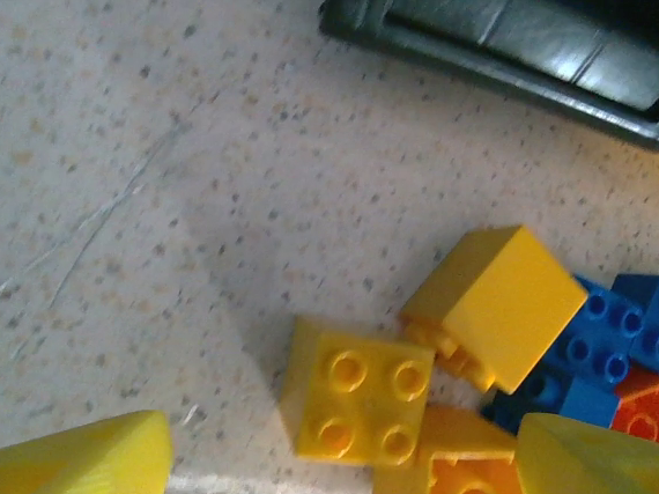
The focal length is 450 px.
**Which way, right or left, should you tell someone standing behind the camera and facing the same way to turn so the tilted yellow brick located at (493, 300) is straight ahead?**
Right

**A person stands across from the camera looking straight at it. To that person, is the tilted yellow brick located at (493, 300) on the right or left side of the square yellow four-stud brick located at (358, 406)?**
Left

